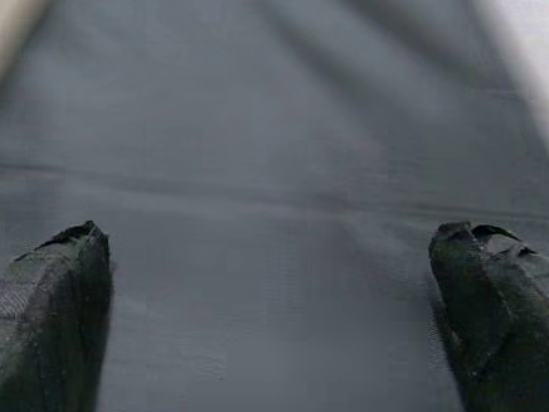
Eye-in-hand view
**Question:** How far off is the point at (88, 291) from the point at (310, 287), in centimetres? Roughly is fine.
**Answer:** 4 centimetres

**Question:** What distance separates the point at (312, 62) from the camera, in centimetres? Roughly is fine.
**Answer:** 15 centimetres

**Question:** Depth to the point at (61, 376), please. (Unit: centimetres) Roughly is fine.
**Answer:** 7 centimetres

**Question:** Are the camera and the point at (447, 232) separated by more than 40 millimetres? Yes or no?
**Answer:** yes

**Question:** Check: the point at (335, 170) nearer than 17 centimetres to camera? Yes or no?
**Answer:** yes

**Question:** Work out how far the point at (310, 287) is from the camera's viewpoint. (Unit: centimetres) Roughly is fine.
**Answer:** 10 centimetres

